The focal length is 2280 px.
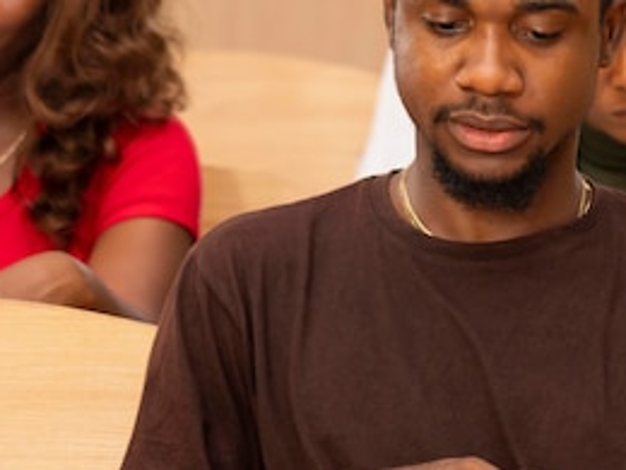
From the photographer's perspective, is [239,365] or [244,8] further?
[244,8]

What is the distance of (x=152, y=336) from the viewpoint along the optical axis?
194 centimetres

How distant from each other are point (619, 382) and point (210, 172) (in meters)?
1.38

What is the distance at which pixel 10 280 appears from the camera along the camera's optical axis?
90.4 inches

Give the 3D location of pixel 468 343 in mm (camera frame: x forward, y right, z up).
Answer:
(1690, 115, -80)

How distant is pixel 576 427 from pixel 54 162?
1.11m

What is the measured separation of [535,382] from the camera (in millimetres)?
1677

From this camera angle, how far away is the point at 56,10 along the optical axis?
2.69m

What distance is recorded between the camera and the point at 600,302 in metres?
1.70

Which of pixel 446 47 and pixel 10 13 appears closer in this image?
pixel 446 47

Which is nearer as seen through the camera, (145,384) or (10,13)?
(145,384)

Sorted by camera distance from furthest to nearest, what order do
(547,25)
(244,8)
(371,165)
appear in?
(244,8)
(371,165)
(547,25)

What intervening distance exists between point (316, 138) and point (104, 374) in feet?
4.36

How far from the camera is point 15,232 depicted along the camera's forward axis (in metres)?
2.64

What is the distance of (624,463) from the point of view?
167 centimetres

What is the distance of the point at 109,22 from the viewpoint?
2.71m

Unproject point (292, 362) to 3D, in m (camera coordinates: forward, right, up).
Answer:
(1.71, -0.02, -0.10)

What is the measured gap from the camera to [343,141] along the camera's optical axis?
3214mm

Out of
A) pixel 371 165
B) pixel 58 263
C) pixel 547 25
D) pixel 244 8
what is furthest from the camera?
pixel 244 8

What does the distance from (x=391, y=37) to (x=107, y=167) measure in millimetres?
977

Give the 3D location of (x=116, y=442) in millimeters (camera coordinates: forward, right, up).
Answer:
(1922, -163, -172)

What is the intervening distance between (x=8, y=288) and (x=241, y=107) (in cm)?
105

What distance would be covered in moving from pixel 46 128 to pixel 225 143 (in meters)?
0.61
